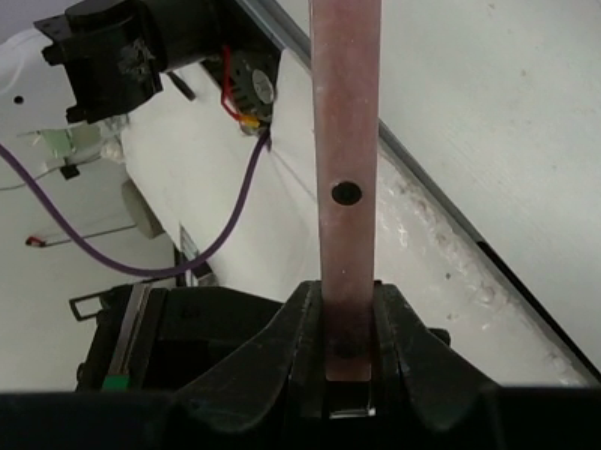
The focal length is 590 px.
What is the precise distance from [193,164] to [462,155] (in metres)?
0.493

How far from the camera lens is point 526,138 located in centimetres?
29.2

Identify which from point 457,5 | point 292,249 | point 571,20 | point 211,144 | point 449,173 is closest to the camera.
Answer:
point 571,20

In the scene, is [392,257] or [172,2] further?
[172,2]

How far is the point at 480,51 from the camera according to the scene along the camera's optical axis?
0.961 ft

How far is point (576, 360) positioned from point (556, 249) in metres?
0.076

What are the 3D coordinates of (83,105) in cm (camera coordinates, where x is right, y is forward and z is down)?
(-16.4, 45.9, -9.1)

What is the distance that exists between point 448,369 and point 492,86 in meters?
0.242

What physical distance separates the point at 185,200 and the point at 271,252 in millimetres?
254

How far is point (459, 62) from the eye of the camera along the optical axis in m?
0.308

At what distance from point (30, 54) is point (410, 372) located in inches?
16.81

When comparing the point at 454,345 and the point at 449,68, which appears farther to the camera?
the point at 454,345

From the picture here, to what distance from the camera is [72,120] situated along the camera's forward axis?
465 mm

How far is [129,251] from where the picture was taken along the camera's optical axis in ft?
11.381

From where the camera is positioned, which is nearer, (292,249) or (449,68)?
(449,68)

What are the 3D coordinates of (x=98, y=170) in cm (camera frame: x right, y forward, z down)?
(-111.8, 337.6, -30.6)

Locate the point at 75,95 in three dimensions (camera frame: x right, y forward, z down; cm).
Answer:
(-16.8, 45.4, -9.8)

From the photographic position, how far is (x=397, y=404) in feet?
0.237

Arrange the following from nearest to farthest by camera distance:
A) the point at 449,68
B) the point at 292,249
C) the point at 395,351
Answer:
1. the point at 395,351
2. the point at 449,68
3. the point at 292,249

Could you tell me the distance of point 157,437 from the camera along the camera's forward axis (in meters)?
0.036

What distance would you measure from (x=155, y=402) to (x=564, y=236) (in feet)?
0.979

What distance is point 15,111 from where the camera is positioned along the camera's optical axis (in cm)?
43.7

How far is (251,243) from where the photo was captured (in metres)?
0.708
